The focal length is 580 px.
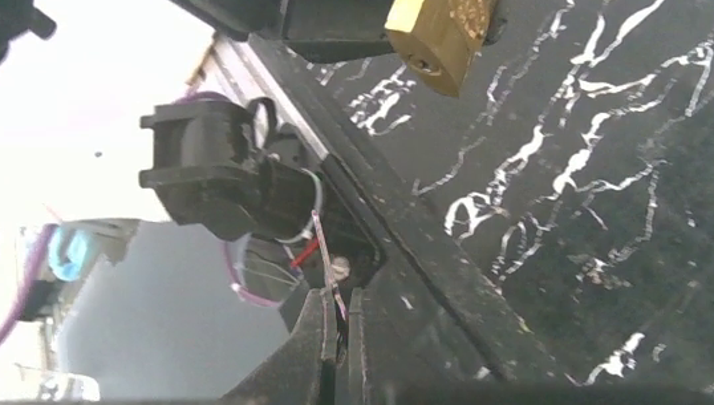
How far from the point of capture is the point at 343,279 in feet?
1.472

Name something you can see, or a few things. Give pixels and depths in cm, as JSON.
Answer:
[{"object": "keyhole", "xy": [426, 65], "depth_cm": 14.5}]

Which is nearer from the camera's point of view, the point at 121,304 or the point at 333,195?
the point at 333,195

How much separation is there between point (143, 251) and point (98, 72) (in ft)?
0.713

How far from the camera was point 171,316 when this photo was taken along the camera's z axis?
620 millimetres

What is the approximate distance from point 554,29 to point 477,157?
0.094 m

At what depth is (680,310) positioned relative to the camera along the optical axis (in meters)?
0.280

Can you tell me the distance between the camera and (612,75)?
1.109ft

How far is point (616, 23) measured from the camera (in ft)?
1.133

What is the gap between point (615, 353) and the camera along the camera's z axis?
0.296 meters

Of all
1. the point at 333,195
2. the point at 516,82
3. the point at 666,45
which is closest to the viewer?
the point at 666,45

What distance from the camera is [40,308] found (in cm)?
91.2

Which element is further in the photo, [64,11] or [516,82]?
[64,11]

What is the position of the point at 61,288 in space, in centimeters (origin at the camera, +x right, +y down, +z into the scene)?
(-45.6, 13.3, 87.6)

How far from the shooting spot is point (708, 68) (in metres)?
0.302

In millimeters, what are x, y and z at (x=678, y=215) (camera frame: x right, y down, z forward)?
(164, 7, 292)

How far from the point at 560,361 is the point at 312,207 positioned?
231 millimetres

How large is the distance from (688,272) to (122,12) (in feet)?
1.978
